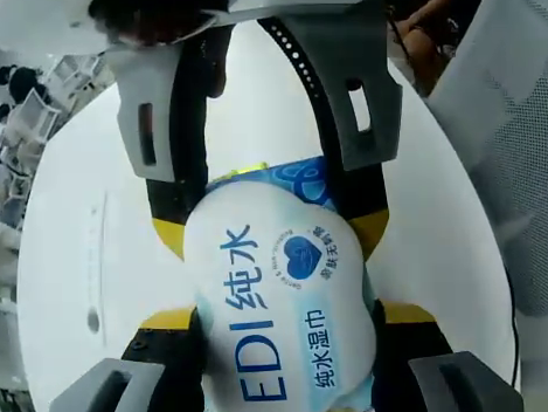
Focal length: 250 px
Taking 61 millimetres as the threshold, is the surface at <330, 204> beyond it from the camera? yes
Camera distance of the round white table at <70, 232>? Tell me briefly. Approximately 414 millimetres.
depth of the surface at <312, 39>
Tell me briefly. 60 millimetres.
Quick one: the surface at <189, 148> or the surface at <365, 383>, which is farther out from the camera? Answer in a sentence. I'd go with the surface at <189, 148>.
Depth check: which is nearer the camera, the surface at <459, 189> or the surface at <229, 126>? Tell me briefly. The surface at <459, 189>, I think.
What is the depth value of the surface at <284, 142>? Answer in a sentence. The depth is 328 millimetres.
